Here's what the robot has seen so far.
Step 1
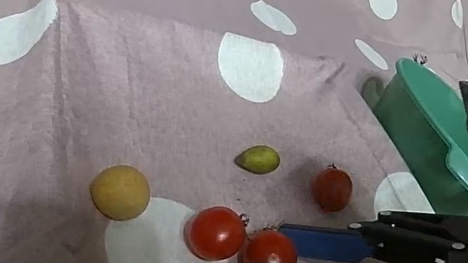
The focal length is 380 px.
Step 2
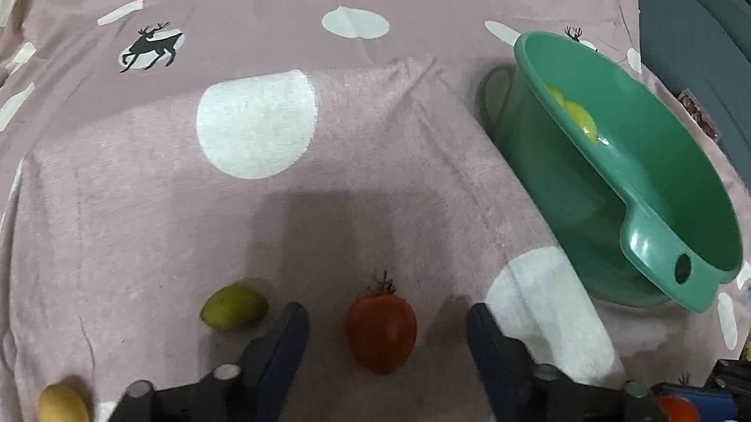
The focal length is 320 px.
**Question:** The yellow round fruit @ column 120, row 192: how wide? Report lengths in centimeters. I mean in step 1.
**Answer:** Close to 2.9 centimetres.

